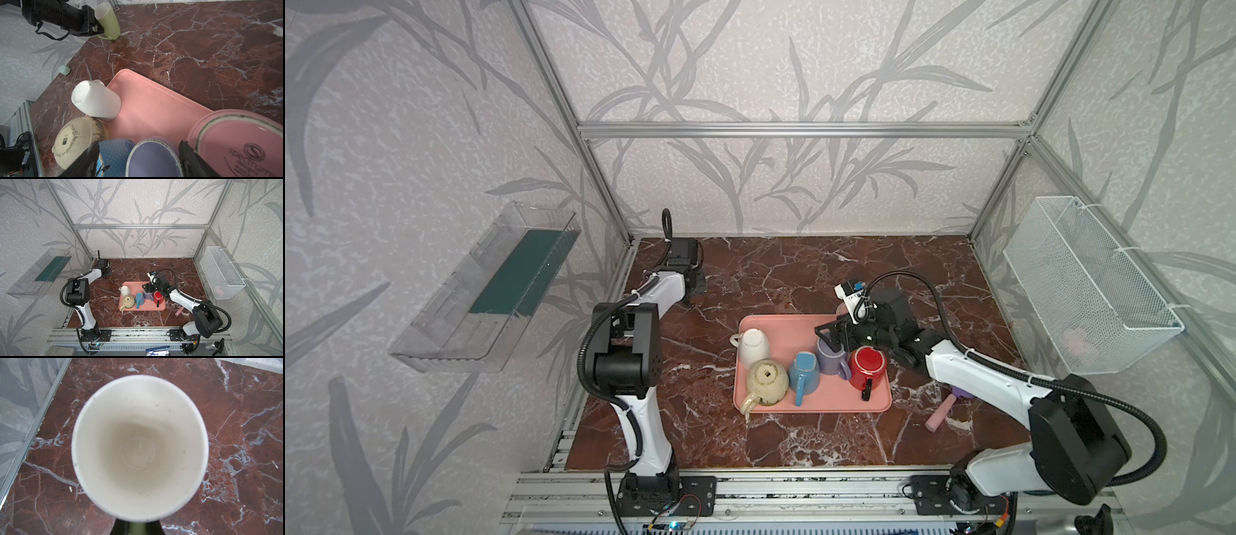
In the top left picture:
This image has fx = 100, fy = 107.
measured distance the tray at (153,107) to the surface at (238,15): 32 cm
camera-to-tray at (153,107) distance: 25 cm
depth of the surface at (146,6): 46 cm
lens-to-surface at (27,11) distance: 21 cm
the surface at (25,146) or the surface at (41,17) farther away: the surface at (25,146)
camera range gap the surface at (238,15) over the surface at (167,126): 5 cm
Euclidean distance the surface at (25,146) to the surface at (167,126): 49 cm
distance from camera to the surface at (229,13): 28 cm
